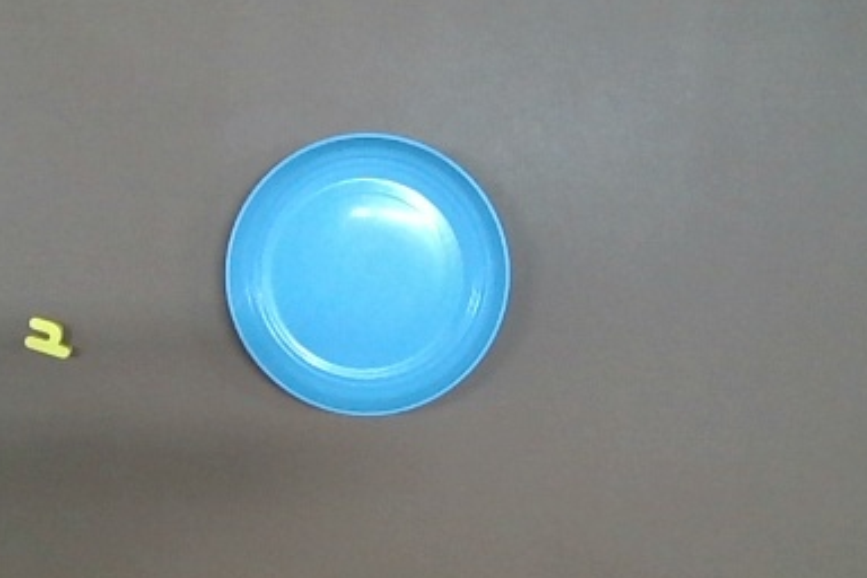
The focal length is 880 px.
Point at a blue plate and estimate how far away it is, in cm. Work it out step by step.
Pixel: (369, 269)
Endpoints: (226, 274), (509, 274)
Span in the image = 509 - 226 = 283 px
True span ≈ 19.8 cm
Depth = focal length * true span / span in the image = 880 * 19.8 / 283 = 61.6 cm
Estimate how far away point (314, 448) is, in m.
0.649
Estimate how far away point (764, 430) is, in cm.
64.5
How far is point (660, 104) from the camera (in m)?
0.621
